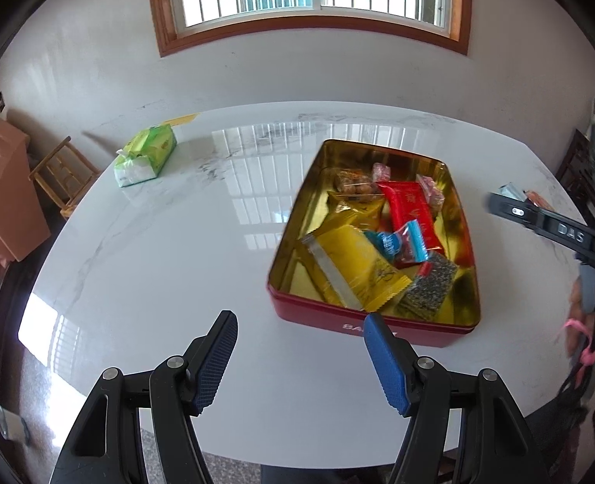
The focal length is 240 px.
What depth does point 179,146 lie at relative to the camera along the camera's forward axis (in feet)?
1.470

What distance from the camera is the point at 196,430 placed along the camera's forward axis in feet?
0.467

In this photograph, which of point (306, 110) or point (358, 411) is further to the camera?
point (306, 110)

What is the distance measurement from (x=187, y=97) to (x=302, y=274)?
122.9 cm

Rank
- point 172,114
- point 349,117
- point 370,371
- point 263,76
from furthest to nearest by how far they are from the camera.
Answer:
point 172,114 → point 263,76 → point 349,117 → point 370,371

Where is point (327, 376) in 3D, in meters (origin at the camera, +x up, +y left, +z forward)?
(-0.110, -0.025, 0.173)

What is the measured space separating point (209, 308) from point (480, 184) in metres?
0.461

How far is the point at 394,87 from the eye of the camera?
0.947 metres

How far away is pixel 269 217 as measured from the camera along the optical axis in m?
0.290

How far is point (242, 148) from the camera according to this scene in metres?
0.408

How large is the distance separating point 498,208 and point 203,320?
0.298 meters

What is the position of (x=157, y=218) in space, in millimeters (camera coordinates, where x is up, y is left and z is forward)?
(37, 206, 306)

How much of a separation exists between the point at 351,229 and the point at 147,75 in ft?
4.449

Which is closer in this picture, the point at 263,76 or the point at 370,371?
the point at 370,371

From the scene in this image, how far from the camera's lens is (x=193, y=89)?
3.109 feet

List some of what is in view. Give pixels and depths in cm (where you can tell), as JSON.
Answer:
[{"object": "white marble table", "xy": [174, 253], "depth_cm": 26.3}, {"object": "pink cabinet", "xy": [7, 194]}, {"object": "seaweed pack", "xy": [430, 288], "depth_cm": 18.4}, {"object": "green tissue pack", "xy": [147, 156], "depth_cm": 34.9}, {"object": "wooden stool", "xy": [62, 171]}, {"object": "window", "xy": [313, 4]}]

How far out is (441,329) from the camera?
0.146 m

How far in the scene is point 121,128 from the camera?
3.404ft
